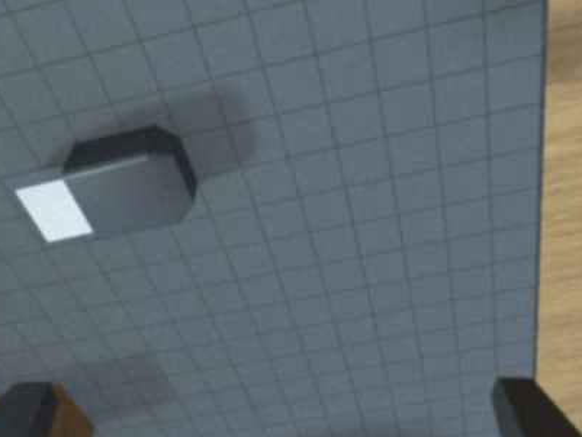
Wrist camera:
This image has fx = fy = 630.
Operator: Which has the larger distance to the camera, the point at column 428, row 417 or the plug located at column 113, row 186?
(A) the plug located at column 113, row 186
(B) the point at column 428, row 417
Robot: B
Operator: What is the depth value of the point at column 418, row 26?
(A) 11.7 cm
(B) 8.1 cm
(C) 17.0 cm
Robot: C
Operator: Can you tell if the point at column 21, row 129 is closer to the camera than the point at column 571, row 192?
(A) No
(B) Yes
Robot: B
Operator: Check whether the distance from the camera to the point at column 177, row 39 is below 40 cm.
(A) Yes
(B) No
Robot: A
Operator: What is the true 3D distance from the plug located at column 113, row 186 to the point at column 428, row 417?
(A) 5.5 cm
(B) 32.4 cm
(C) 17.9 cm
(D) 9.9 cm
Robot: C
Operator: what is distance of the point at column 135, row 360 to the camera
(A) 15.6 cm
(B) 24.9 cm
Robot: B
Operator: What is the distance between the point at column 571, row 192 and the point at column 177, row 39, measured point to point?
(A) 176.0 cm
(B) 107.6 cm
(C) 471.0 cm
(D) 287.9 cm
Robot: B
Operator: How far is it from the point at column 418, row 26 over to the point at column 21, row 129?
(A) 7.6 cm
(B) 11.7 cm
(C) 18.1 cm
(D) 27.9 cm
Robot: B
